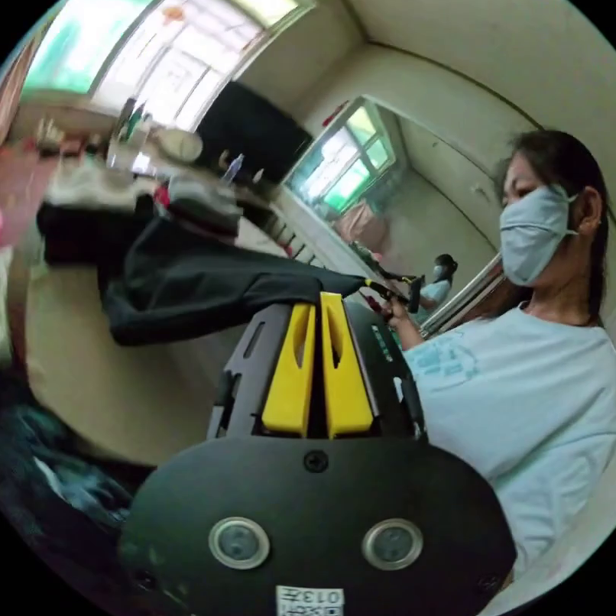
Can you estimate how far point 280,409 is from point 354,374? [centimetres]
3.0
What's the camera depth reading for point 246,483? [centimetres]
4.3
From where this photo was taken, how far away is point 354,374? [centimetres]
7.7
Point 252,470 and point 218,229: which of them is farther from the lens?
point 218,229
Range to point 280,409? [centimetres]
6.6
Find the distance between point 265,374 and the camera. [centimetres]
7.6
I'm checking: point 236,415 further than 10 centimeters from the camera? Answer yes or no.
No.
